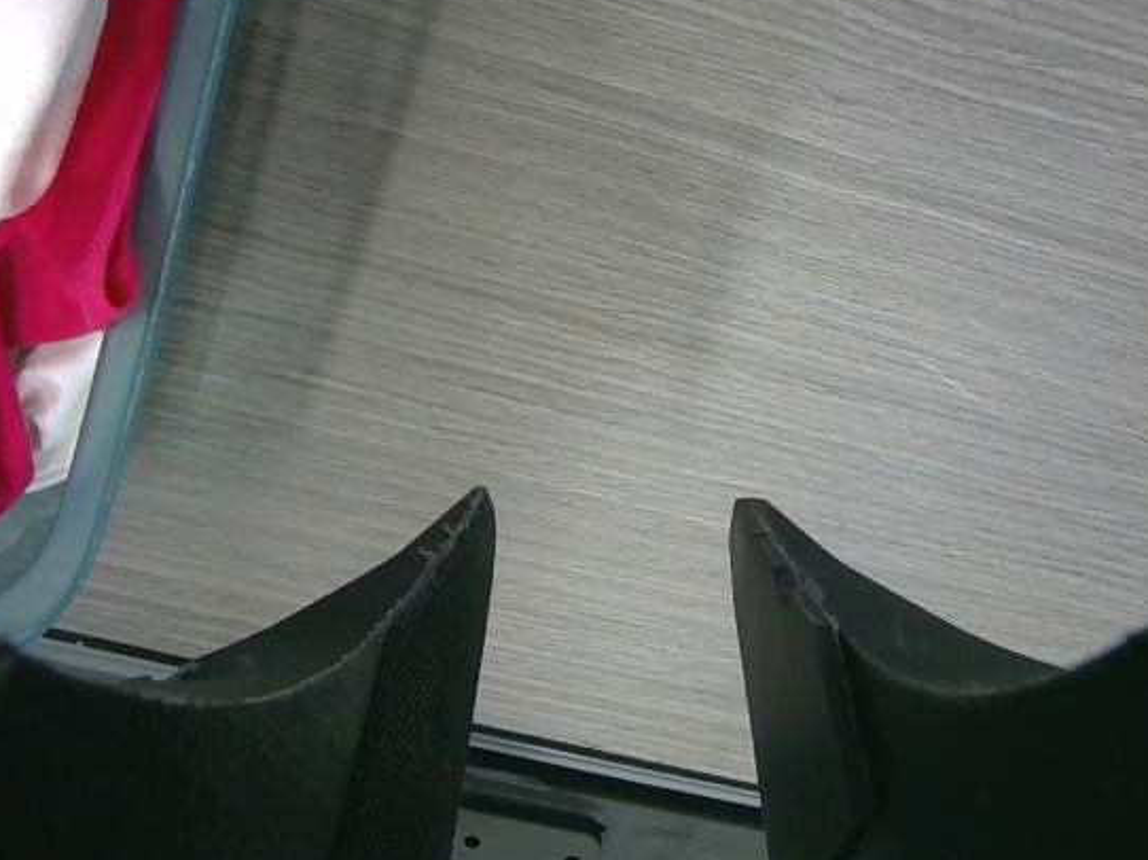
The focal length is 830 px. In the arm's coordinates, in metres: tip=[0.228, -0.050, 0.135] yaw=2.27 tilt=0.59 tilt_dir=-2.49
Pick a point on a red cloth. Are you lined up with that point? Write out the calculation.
Red cloth: pixel (68, 276)
Where the gripper would land: (611, 360)
Offset right in the picture: about -0.124 m
Offset up in the picture: about 0.036 m
Picture right, in the arm's axes = (cos(yaw), sin(yaw)) = (cos(2.27), sin(2.27)) = (-0.644, 0.765)
Picture up, in the arm's axes = (-sin(yaw), cos(yaw)) = (-0.765, -0.644)
Move = offset right * picture right + offset up * picture up = -0.124 * (-0.644, 0.765) + 0.036 * (-0.765, -0.644) = (0.052, -0.118) m
Target = tip + move = (0.228, -0.050) + (0.052, -0.118) = (0.280, -0.168) m
Distance to move = sqrt(0.052^2 + (-0.118)^2) = 0.129 m
Lined up (within 0.02 m)? 0.129 >= 0.02, so no
